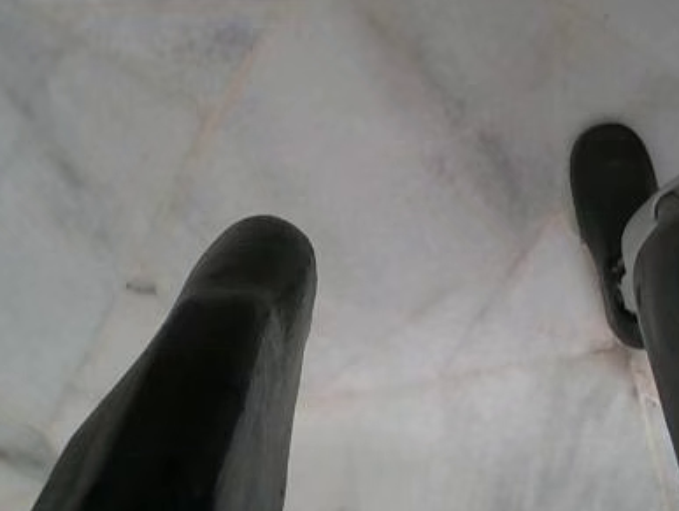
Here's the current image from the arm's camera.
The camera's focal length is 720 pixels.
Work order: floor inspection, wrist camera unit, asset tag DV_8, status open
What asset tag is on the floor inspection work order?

DV_8

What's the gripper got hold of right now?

Nothing that I can see; there's only bare floor between the dark fingers.

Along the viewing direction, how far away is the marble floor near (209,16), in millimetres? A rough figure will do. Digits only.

628

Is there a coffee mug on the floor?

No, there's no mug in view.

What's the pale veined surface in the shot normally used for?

Walking on, as flooring

